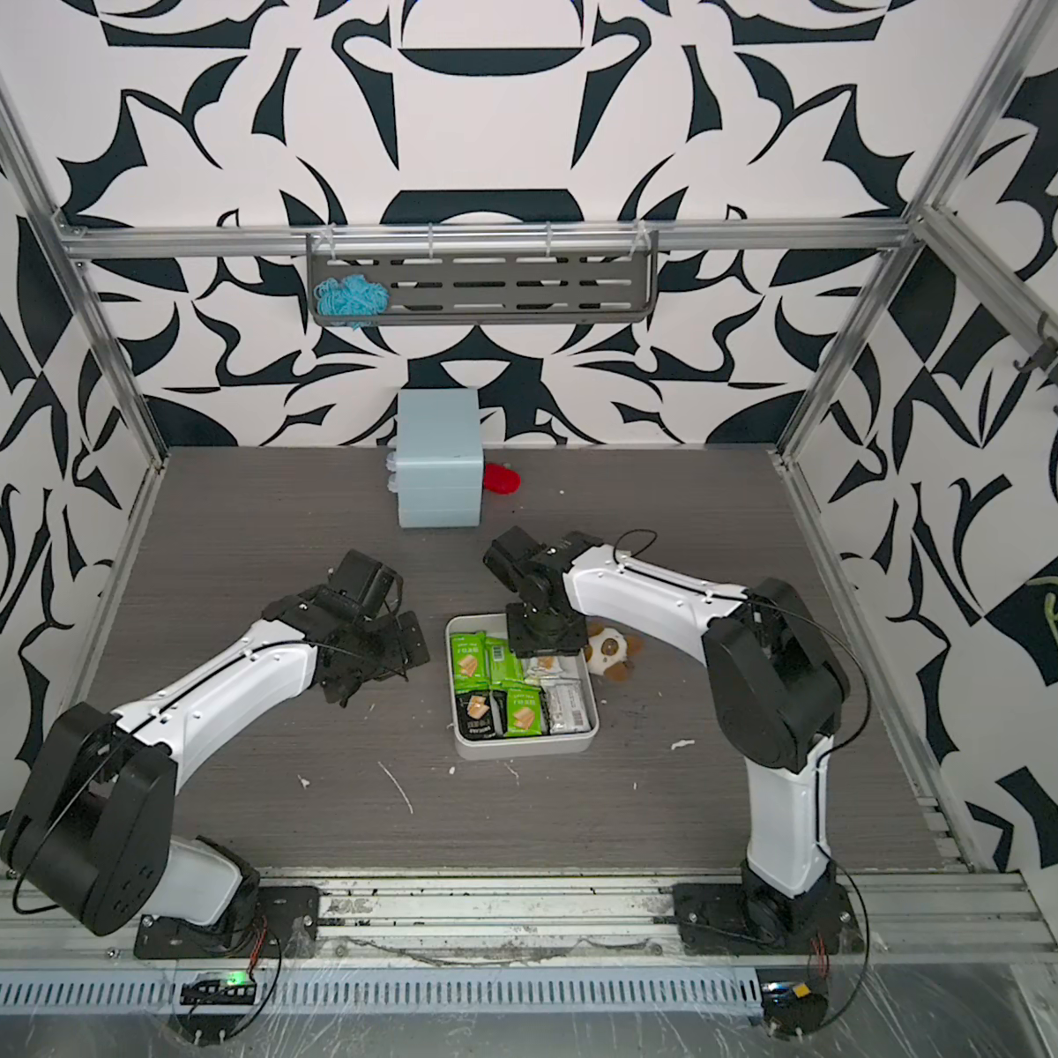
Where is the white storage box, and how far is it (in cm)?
(458, 623), 95.1 cm
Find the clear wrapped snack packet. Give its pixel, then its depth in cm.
(565, 699), 89.0 cm
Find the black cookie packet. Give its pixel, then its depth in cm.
(482, 716), 87.6 cm
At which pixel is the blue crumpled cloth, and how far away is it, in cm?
(353, 294), 92.1 cm
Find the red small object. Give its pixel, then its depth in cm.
(504, 481), 117.0 cm
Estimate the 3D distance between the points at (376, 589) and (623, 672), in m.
0.406
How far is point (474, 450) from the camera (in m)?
0.999
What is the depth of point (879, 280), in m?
0.982
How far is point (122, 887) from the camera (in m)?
0.429
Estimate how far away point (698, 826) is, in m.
0.826
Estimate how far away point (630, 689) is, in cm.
92.9
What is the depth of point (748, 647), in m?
0.518
